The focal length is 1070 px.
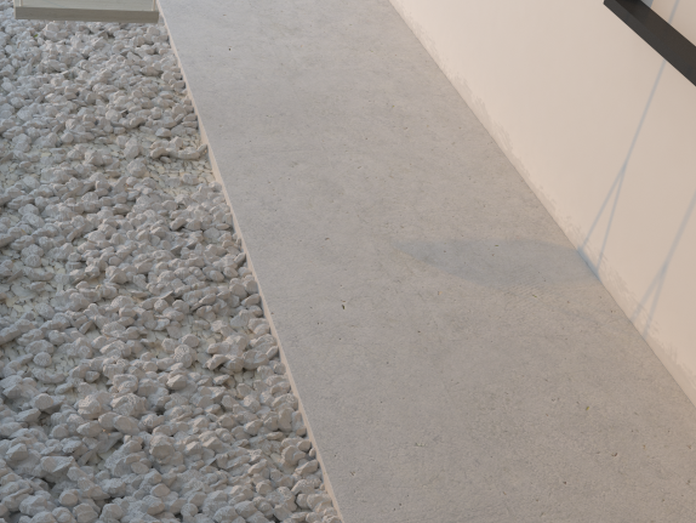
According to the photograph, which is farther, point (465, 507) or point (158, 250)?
point (158, 250)

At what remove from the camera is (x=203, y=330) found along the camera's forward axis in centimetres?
293

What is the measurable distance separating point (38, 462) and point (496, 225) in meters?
1.78

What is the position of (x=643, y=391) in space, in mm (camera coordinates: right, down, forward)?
(801, 355, 2957)

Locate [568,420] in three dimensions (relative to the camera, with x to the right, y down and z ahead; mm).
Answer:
(570, 413, 2800)

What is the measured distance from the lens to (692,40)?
2.92 m

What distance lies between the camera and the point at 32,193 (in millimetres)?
3285

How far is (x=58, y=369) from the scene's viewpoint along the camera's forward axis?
8.85 feet

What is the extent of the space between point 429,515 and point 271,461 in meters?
0.40

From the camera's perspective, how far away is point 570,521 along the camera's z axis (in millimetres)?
2501

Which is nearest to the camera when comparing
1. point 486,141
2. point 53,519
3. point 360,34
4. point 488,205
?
point 53,519

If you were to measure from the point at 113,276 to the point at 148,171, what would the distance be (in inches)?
25.7

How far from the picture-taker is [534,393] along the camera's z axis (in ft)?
9.40

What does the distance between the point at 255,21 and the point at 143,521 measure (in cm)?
283

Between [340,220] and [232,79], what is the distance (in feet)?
3.24

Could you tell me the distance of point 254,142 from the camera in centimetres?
374

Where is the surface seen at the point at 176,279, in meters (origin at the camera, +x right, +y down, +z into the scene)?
(-0.49, 0.05, 3.03)

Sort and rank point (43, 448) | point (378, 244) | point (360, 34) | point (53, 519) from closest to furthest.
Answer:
point (53, 519)
point (43, 448)
point (378, 244)
point (360, 34)

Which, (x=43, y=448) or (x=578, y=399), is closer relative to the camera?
(x=43, y=448)

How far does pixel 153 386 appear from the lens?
2650mm

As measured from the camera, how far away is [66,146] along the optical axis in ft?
11.8

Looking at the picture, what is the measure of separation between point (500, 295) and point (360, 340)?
1.71 feet

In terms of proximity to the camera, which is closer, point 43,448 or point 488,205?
point 43,448
